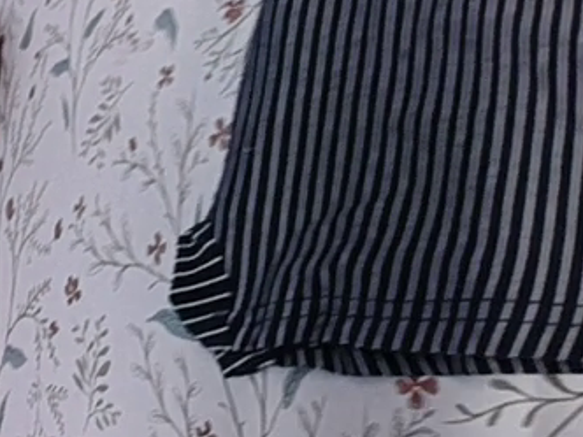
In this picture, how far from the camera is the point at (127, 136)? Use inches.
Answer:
around 11.8 inches
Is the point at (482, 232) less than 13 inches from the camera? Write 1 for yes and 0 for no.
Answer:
1
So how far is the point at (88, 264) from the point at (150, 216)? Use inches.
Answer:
around 2.3 inches
